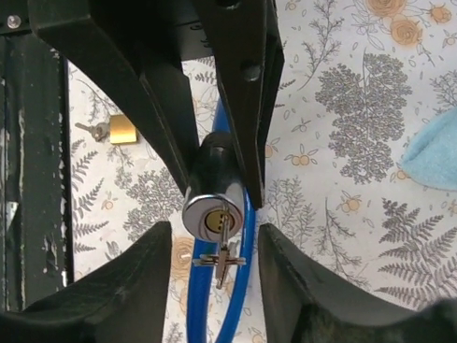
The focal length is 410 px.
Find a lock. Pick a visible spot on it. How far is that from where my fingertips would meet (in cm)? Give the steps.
Where the fingertips would meet: pixel (214, 232), depth ≈ 14.9 cm
Lock: pixel (214, 205), depth ≈ 15.7 cm
Forward = object depth - fingertip depth = 15.7 - 14.9 = 0.8 cm
Right of the fingertips ≈ 0.0 cm
Down from the fingertips ≈ -0.9 cm
Straight-line distance = √(forward² + right² + down²) = √(0.8² + 0.0² + (-0.9)²) = 1.2 cm
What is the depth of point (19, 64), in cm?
43.3
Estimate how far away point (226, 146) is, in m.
0.188
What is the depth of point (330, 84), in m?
0.396
